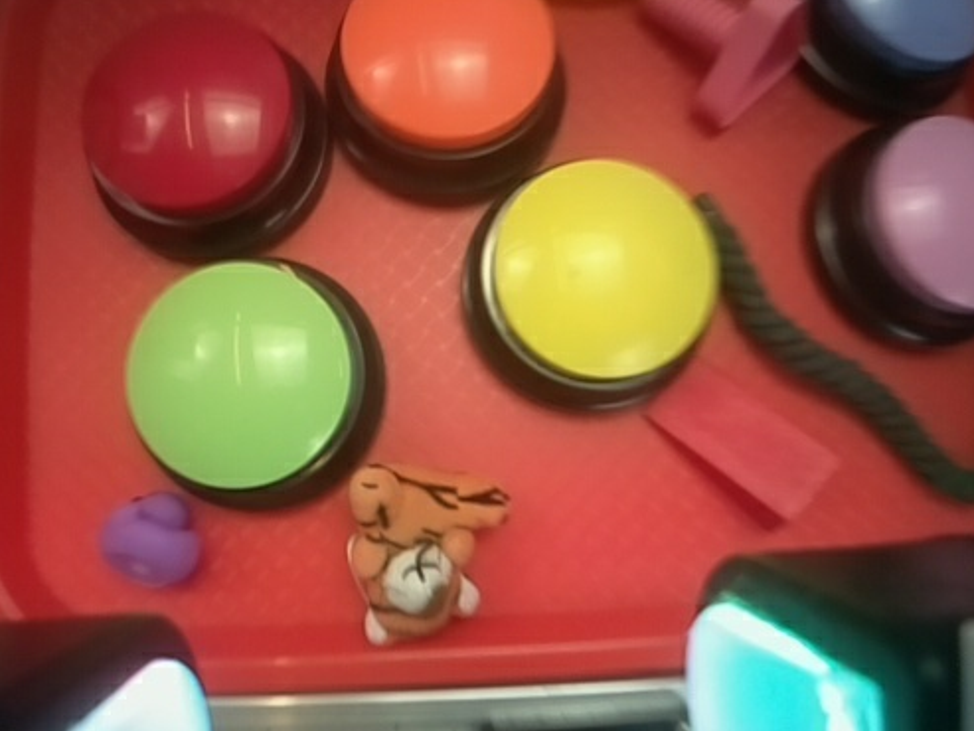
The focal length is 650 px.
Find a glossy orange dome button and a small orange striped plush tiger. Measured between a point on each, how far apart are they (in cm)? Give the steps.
Glossy orange dome button: at (447, 38), depth ≈ 21.0 cm
Small orange striped plush tiger: at (417, 514), depth ≈ 19.9 cm
Difference across the image ≈ 15.5 cm
Depth difference = 21.0 − 19.9 = 1.1 cm
Distance = √(difference across the image² + depth difference²) = √(15.5² + 1.1²) = 15.5 cm
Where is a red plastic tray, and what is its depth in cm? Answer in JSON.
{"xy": [619, 532], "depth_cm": 22.5}
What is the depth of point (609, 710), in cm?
21.0
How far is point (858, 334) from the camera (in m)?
0.238
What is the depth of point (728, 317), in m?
0.235
